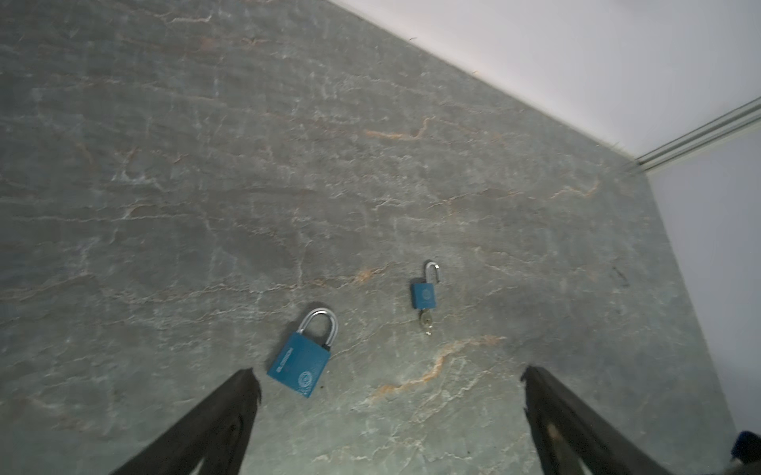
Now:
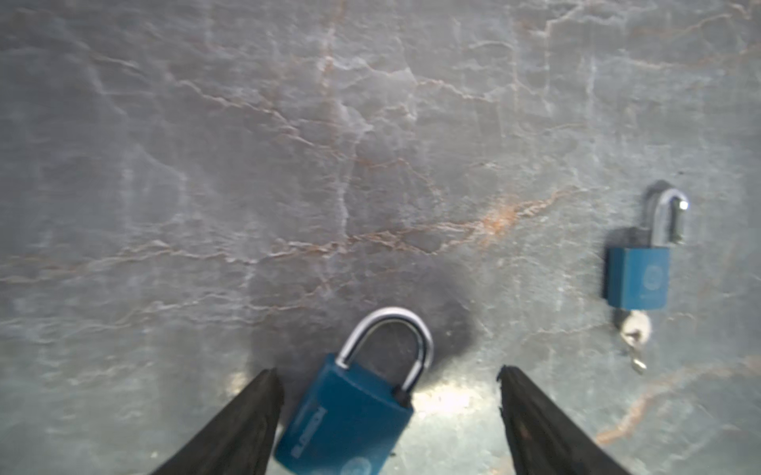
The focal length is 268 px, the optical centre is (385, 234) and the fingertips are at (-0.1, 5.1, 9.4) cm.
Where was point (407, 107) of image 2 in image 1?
[325, 233]
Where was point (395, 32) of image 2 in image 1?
[321, 209]
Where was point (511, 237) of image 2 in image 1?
[370, 281]
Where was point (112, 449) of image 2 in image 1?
[182, 384]
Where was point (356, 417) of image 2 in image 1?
[306, 351]
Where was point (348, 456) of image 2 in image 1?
[302, 370]
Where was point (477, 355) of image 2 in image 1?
[360, 334]
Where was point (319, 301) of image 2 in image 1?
[288, 309]
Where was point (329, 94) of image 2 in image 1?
[296, 229]
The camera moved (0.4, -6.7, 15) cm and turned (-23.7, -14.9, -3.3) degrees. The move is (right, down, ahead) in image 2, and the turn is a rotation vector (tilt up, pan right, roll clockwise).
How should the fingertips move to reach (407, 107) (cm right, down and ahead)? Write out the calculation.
In image 1: (325, 233)
Lens distortion: small
Corrected for the turn = (325, 233) rotated by (23.7, 14.9, 3.3) degrees = (398, 114)
Parallax in x = 398 - 407 = -9 px, too small to triangulate
Depth by eye ≈ 10.0 cm
Right of the camera ≈ 0.8 cm
Down from the camera ≈ -4.4 cm
From the fingertips = (right, down, depth) - fingertips = (0.8, -4.4, 10.0) - (-0.1, 5.1, 9.4) = (0.9, -9.5, 0.6) cm
Between the fingers? no
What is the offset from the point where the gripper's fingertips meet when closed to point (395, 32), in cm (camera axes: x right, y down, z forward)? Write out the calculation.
In image 1: (321, 209)
Lens distortion: small, but non-square pixels can throw off triangulation
Depth by eye ≈ 9.8 cm
Right of the camera ≈ 0.4 cm
Down from the camera ≈ -6.9 cm
From the fingertips = (right, down, depth) - fingertips = (0.4, -6.9, 9.8) - (-0.1, 5.1, 9.4) = (0.5, -12.0, 0.4) cm
Between the fingers? no
